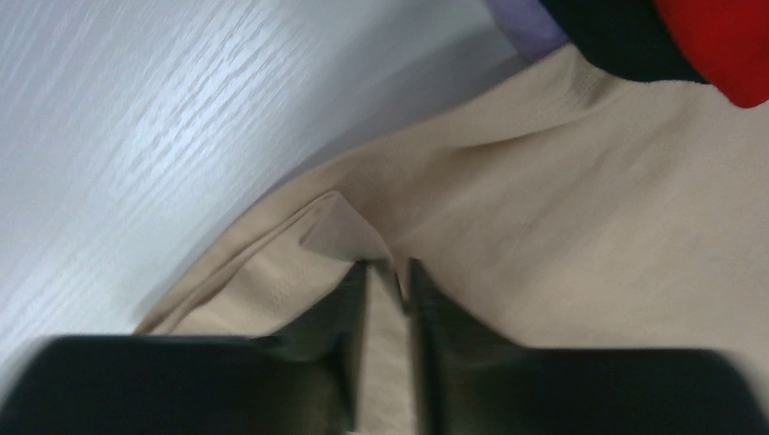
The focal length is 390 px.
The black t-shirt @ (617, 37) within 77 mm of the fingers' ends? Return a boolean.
false

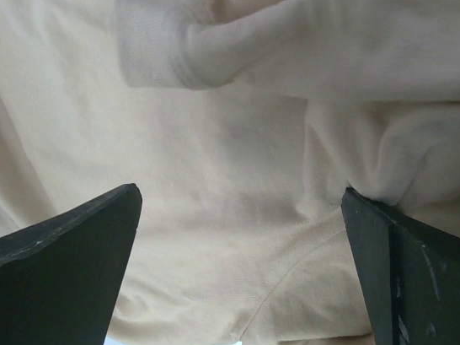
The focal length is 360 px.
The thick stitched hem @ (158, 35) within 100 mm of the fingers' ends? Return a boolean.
true

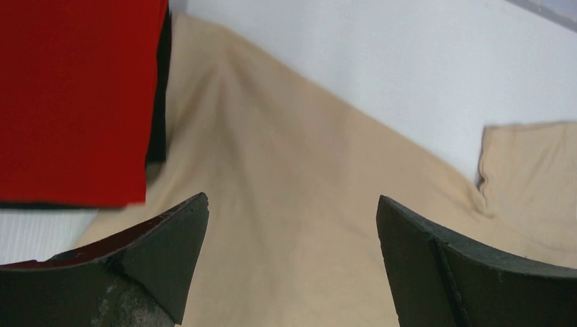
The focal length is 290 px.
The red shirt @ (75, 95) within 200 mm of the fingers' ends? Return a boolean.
true

